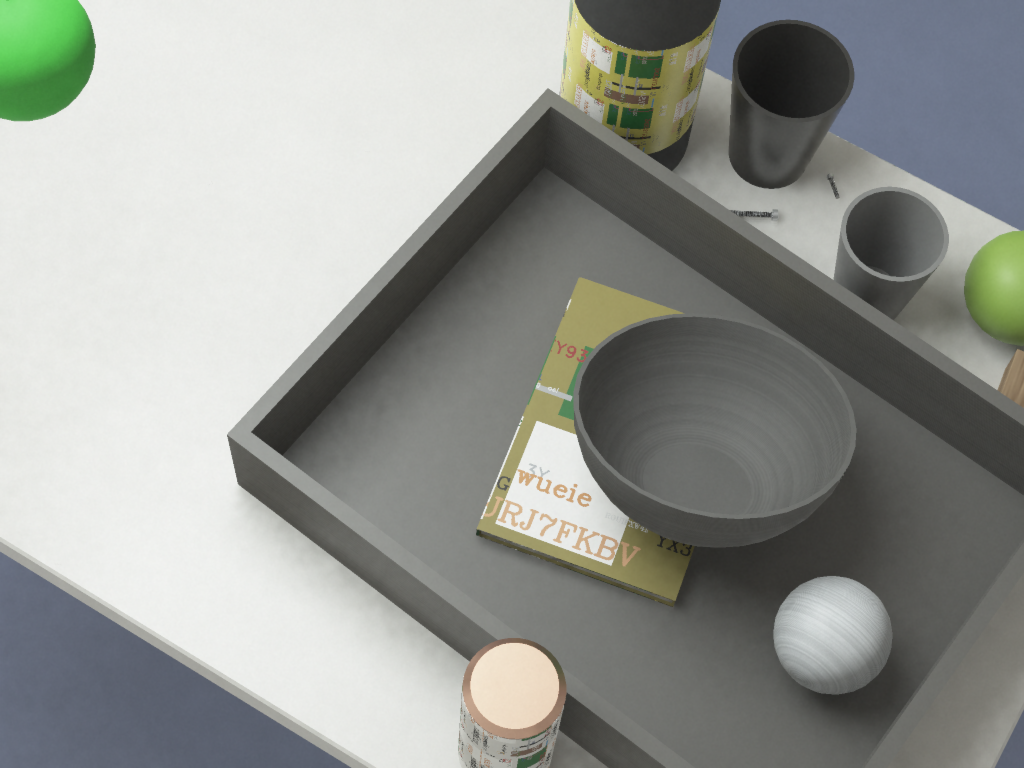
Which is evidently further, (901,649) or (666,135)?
(666,135)

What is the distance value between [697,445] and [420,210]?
0.789 ft

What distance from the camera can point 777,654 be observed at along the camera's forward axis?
1.125 m

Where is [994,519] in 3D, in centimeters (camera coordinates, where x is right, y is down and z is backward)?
(29.1, 8.2, -119.6)

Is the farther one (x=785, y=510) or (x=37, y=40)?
(x=785, y=510)

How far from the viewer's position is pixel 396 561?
1.092 metres

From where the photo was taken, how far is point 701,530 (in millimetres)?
1078

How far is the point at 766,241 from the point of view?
118.8 centimetres

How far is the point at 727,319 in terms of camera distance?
1.179 metres

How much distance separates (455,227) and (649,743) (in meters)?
0.343

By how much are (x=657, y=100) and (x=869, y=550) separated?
0.298 meters

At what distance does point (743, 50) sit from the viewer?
4.015 ft

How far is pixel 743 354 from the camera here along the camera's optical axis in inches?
46.79

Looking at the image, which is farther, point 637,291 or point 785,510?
point 637,291

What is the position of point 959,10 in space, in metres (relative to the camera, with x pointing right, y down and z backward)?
(0.480, -0.400, -2.124)

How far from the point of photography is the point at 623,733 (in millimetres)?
1057

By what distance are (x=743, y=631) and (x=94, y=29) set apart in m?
0.585
